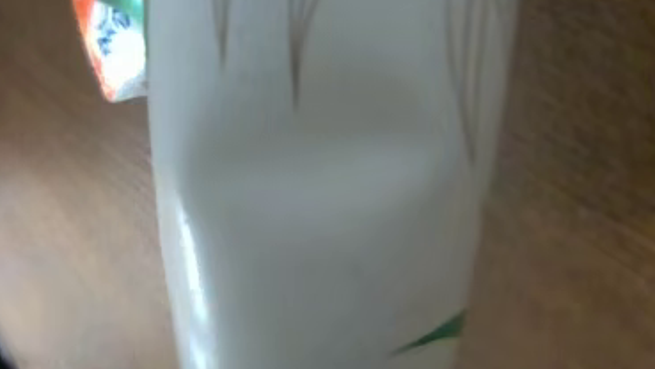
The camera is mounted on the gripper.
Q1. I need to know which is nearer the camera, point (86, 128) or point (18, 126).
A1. Point (86, 128), by the look of it.

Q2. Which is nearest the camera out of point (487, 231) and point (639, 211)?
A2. Point (639, 211) is closer to the camera.

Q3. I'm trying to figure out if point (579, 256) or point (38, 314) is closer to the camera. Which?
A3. Point (579, 256) is nearer.

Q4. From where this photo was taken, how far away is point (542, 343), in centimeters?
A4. Roughly 12.7 centimeters from the viewpoint.

